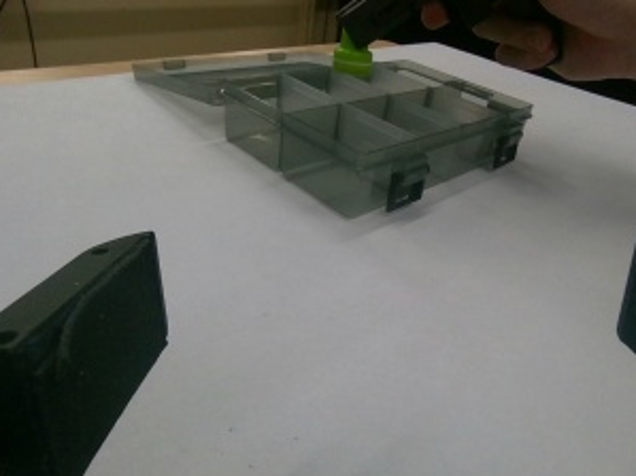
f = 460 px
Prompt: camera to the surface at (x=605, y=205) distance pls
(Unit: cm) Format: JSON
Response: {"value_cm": 31.4}

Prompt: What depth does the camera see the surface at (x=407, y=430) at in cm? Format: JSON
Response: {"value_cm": 15.5}

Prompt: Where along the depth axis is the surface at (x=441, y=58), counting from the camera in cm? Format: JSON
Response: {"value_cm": 62.0}

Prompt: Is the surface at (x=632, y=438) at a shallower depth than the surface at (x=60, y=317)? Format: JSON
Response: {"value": false}

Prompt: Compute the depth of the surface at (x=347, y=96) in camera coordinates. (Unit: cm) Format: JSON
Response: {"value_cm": 35.6}

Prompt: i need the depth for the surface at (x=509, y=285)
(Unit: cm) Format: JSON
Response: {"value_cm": 22.6}

